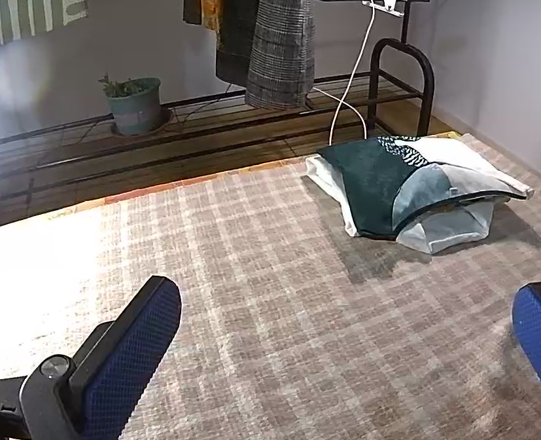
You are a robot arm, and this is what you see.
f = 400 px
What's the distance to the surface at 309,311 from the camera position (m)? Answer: 0.432 metres
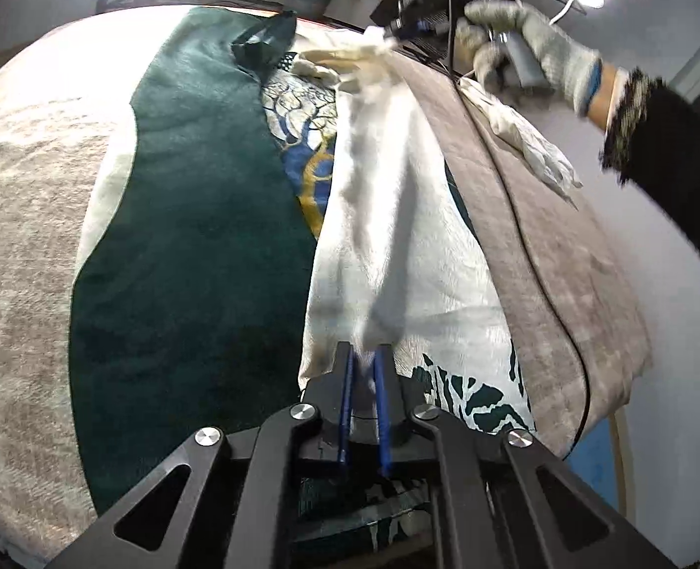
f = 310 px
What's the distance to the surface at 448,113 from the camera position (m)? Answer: 0.366 metres
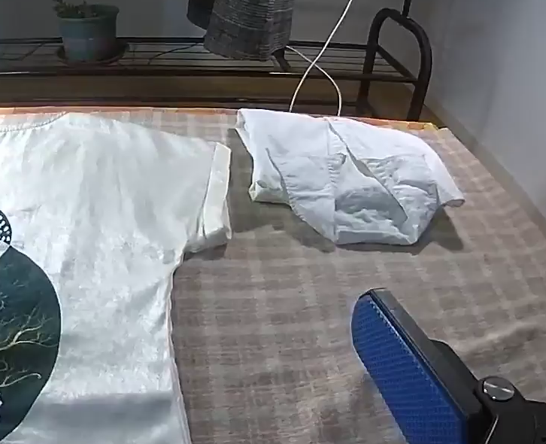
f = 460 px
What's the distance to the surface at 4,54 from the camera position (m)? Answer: 1.047 metres
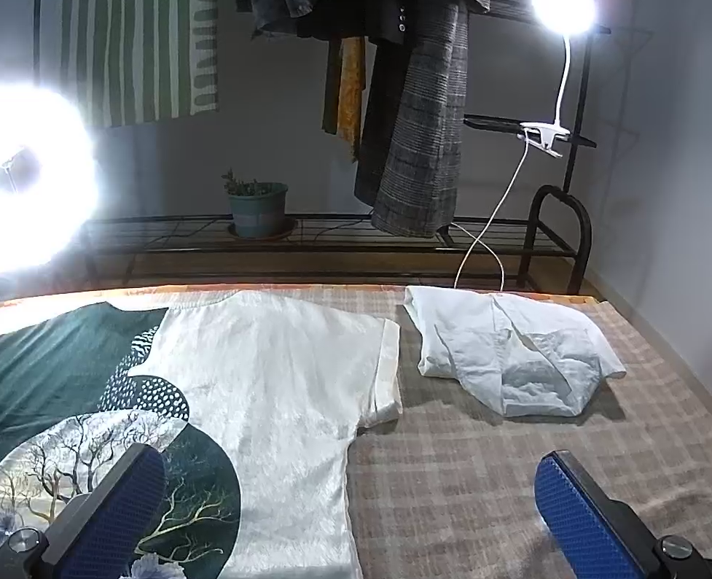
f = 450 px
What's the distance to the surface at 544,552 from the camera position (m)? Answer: 0.300 metres
